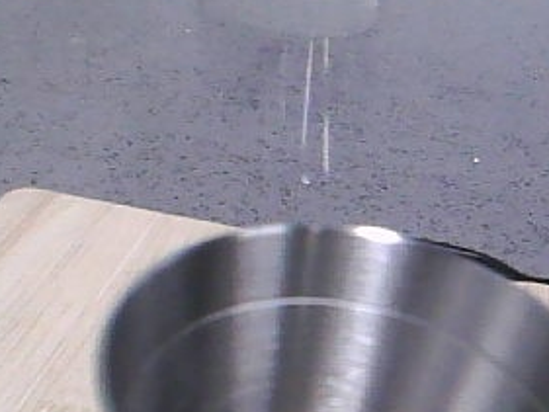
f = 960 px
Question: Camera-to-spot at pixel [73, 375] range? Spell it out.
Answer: Two hundred sixty-one millimetres

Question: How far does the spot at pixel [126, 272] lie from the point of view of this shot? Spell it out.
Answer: Three hundred two millimetres

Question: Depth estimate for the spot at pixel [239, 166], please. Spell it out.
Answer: Four hundred five millimetres

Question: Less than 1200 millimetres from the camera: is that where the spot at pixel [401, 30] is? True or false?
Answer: True

